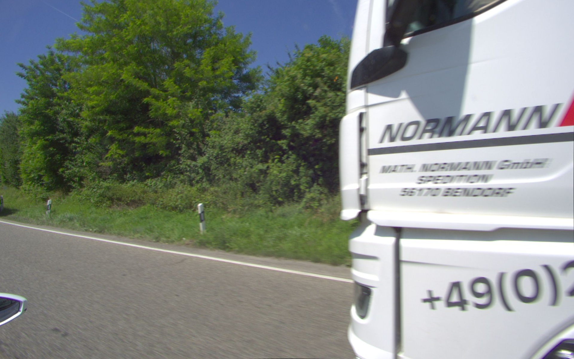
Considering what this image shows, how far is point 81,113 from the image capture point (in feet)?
61.5

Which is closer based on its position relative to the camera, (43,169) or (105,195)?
(105,195)

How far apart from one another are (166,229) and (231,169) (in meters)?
4.06

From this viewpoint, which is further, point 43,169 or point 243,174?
point 43,169

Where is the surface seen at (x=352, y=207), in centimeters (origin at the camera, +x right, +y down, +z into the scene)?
(192, 63, 866)

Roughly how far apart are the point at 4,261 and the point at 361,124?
9.04 m

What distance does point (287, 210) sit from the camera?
31.5 ft

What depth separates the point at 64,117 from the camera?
18.1m

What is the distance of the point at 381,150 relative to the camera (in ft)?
28.4

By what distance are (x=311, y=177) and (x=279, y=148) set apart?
74.7 inches

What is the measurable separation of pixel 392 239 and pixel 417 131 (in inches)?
242

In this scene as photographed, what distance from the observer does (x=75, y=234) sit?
9.57 m

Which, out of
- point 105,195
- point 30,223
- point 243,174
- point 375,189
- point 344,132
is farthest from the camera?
point 105,195

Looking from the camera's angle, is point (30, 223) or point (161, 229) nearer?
point (161, 229)

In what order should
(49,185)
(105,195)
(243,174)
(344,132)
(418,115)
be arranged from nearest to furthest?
(418,115) → (344,132) → (243,174) → (105,195) → (49,185)

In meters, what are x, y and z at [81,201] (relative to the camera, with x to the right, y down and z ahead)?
(-11.79, 0.90, 16.79)

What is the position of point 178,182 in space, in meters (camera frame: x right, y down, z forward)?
(-5.13, -0.12, 13.77)

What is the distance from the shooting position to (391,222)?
7703 millimetres

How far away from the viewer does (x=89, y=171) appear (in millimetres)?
17552

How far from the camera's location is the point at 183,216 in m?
10.6

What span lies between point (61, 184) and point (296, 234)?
66.4 ft

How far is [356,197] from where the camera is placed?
8.93 m

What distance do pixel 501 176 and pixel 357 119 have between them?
7767 mm
